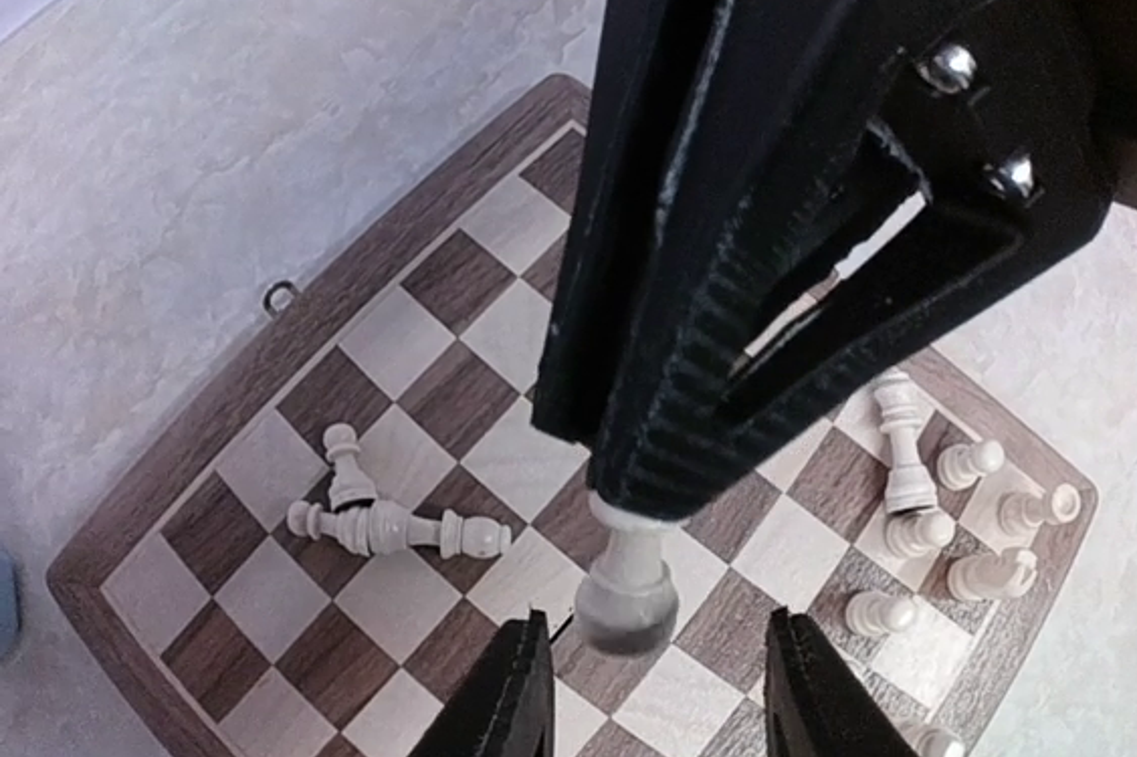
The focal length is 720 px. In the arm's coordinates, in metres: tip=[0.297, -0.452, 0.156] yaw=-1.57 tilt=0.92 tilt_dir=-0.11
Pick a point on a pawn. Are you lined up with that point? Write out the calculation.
Pawn: pixel (873, 614)
Spot straight below the gripper: (595, 630)
Error right in the image ~ 0.086 m
Error up in the image ~ 0.001 m
Image right, in the arm's axes = (cos(yaw), sin(yaw)) = (cos(-1.57), sin(-1.57)) = (0.001, -1.000)
Image up, in the arm's axes = (-sin(yaw), cos(yaw)) = (1.000, 0.001)
Move = error right * image right + error up * image up = 0.086 * (0.001, -1.000) + 0.001 * (1.000, 0.001) = (0.001, -0.086) m
Target = tip + move = (0.297, -0.452) + (0.001, -0.086) = (0.298, -0.538) m
Length of the move = sqrt(0.001**2 + (-0.086)**2) = 0.086 m
Lined up (within 0.02 m)? 0.086 >= 0.02, so no
